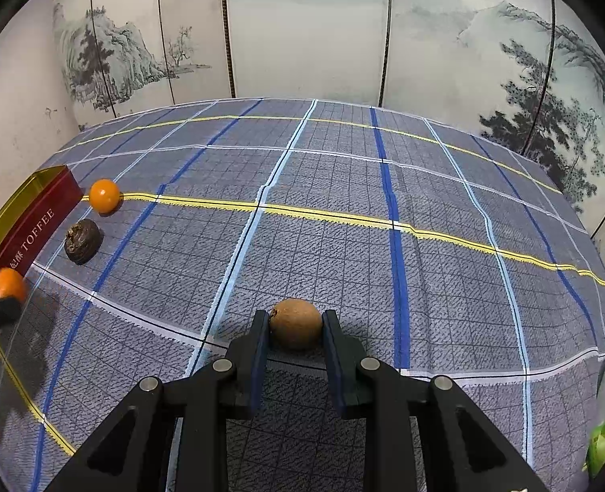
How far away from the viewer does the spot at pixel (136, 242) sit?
About 16.4cm
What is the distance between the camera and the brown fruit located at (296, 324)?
About 10.6cm
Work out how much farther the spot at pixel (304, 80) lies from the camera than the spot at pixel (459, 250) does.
About 48.5cm
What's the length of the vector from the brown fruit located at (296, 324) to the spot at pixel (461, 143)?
About 40.4cm
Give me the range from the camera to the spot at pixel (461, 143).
About 32.3cm
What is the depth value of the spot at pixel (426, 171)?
About 24.0cm
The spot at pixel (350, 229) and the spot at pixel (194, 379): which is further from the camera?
The spot at pixel (350, 229)
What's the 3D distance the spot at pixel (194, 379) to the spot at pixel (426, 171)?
About 27.5cm
